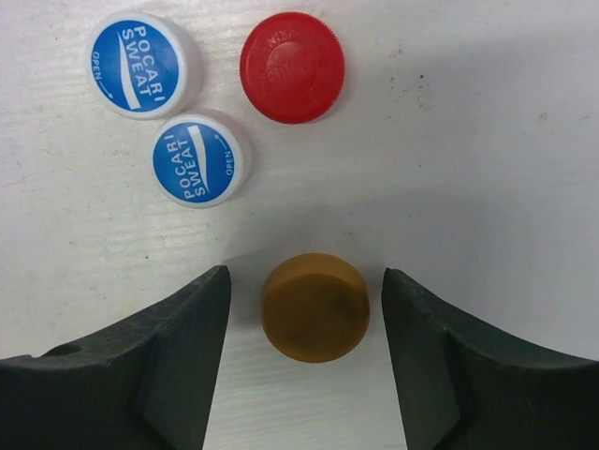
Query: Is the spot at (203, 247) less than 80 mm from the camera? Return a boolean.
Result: false
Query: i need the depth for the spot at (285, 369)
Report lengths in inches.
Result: Somewhere near 6.5 in.
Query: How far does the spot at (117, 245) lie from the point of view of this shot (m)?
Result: It's roughly 0.148 m from the lens.
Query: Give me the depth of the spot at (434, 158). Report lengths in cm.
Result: Looks like 13.6 cm.
